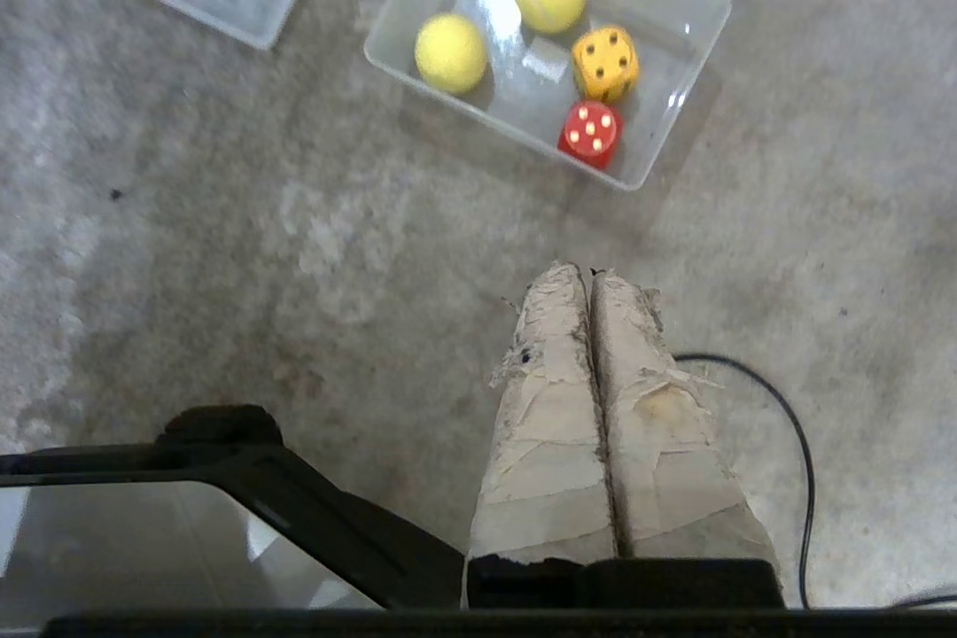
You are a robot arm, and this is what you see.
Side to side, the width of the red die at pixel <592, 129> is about 5.0 cm.
